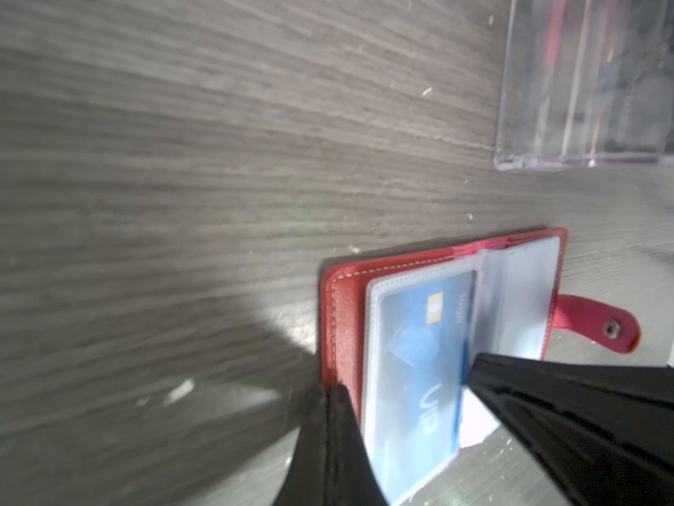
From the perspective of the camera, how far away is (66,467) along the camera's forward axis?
63 millimetres

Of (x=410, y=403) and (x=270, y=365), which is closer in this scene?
(x=270, y=365)

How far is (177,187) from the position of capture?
0.06 m

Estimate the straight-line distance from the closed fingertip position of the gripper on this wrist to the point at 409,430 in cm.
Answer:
4.9

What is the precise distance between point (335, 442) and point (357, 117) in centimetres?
8.2

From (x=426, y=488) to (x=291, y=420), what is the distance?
104 mm

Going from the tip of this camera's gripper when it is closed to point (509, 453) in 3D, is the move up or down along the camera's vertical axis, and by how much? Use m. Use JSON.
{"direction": "down", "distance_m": 0.080}

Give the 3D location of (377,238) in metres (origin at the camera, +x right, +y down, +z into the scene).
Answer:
(0.014, -0.005, 0.099)

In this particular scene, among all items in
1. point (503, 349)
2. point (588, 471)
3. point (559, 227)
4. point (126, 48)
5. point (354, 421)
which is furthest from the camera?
point (559, 227)

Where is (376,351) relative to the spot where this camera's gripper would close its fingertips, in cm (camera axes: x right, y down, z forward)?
(2.0, -1.6, 0.8)

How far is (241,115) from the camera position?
67 mm

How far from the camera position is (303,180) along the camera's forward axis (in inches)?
3.13

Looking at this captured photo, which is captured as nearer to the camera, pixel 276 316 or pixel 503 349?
pixel 276 316

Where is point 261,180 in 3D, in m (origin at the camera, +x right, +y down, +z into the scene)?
(-0.020, -0.018, 0.073)

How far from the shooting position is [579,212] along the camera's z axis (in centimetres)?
18.8

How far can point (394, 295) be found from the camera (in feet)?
0.34

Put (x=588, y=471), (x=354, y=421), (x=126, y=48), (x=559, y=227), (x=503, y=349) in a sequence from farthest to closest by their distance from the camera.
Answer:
(x=559, y=227), (x=503, y=349), (x=588, y=471), (x=354, y=421), (x=126, y=48)

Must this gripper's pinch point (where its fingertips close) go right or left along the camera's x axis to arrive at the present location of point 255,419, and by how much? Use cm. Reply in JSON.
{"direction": "left", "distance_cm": 2.0}

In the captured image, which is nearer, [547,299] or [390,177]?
[390,177]

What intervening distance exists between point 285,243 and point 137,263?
3.6 centimetres

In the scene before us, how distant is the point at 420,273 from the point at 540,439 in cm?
7.9

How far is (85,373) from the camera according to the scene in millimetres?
61

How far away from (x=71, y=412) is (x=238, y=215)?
0.181ft

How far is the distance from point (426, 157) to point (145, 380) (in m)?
0.11

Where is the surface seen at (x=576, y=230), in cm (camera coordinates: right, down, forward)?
(15.3, -1.4, 18.9)

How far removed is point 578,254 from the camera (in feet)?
0.66

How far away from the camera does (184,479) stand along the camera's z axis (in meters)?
0.08
